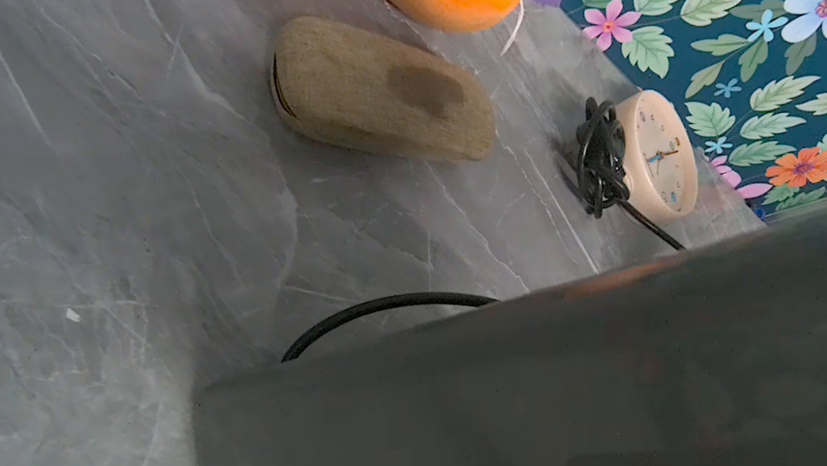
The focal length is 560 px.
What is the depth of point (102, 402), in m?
0.232
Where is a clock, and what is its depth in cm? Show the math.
Position in the image: (660, 162)
Edge pixels: (647, 91), (670, 220)
Span in pixels = sqrt((670 - 647)^2 + (220 - 91)^2) = 131 px
True span: about 12.8 cm
Depth = focal length * true span / span in pixels = 560 * 12.8 / 131 = 54.7 cm
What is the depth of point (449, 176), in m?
0.397
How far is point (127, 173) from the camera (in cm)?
25.5
